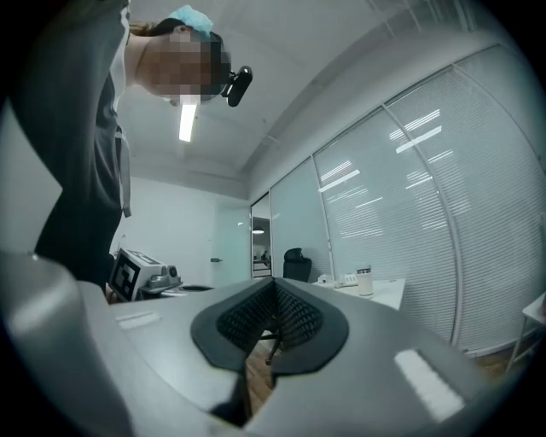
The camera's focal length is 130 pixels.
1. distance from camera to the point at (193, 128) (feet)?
approx. 6.5ft
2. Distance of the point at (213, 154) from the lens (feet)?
approx. 9.0ft
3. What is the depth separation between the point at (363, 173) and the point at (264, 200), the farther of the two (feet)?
approx. 5.8ft
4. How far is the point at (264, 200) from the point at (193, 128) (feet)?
approx. 7.0ft
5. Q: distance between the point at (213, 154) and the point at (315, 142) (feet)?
approx. 7.8ft
